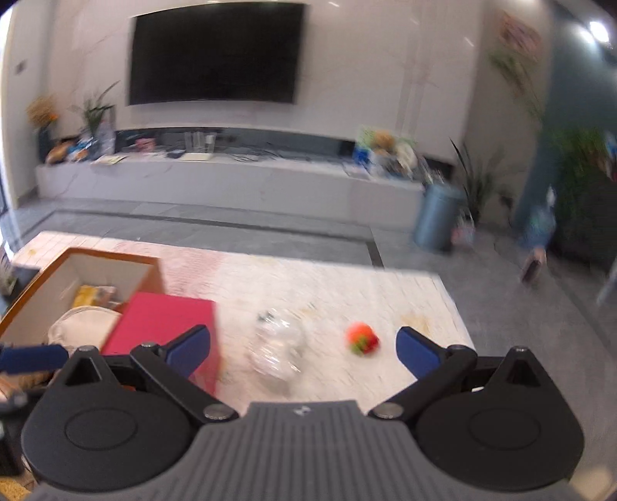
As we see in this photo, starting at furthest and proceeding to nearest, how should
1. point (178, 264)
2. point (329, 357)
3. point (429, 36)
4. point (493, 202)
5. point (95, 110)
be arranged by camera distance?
point (493, 202), point (95, 110), point (429, 36), point (178, 264), point (329, 357)

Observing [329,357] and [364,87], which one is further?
[364,87]

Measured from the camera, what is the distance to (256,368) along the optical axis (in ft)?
1.334

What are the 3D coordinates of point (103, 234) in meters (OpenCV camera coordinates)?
(-1.186, -0.145, 1.402)

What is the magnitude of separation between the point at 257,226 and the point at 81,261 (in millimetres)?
1262

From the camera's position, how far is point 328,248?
1.535 metres

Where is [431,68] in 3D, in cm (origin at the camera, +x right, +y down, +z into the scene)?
(83.6, -125.5, 145.8)

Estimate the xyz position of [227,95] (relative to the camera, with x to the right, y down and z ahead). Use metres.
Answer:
(-0.477, -1.018, 1.548)

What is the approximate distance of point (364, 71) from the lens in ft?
4.978

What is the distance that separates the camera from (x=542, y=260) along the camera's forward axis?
52.99 inches

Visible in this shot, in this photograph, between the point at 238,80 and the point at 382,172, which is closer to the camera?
the point at 238,80

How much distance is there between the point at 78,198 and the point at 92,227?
636 mm

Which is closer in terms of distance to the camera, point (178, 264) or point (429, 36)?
point (178, 264)

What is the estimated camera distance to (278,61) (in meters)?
1.426

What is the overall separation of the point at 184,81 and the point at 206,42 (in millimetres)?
294

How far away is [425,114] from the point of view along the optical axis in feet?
5.398

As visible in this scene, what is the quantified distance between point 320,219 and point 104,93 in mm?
1926

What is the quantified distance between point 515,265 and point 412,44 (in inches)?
65.93

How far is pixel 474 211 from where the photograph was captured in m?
1.771

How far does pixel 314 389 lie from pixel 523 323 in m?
1.383

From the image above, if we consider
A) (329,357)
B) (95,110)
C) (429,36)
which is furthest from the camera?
(95,110)

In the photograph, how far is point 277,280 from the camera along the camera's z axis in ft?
1.962

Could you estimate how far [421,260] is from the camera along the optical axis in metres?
1.563
